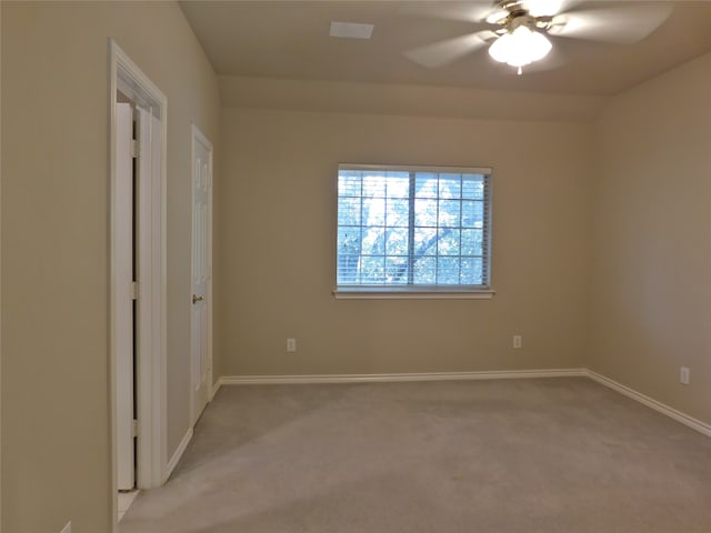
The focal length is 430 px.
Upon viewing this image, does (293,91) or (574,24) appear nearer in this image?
(574,24)

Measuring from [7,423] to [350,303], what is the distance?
3115 millimetres

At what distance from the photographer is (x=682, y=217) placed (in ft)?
10.8

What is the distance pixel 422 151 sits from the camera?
4129 mm

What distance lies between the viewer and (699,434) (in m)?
3.04

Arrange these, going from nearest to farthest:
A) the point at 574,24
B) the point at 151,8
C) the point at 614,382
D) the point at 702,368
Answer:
the point at 151,8 < the point at 574,24 < the point at 702,368 < the point at 614,382

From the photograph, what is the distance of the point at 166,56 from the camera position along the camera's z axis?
2.31 m

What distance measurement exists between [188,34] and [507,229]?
10.4 ft

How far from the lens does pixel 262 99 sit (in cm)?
382

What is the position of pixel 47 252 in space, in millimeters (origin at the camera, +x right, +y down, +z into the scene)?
(-901, -41, 1267)

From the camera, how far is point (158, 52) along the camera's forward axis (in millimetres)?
2191

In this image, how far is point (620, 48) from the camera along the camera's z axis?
9.80 ft

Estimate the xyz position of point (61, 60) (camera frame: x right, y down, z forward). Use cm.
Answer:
(-89, -63, 132)

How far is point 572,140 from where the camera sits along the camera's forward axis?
14.1ft

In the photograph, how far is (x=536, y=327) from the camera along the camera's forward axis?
4.33 metres

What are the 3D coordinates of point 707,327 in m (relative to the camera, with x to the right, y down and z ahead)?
(2.52, 0.43, 3.11)

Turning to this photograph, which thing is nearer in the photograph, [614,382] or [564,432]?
[564,432]

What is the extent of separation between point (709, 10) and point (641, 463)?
8.81 feet

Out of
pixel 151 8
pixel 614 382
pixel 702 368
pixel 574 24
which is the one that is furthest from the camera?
pixel 614 382

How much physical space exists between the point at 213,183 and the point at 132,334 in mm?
1715

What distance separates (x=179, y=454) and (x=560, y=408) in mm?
2846

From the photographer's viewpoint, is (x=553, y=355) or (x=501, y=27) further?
(x=553, y=355)

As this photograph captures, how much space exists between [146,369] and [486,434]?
2205 millimetres
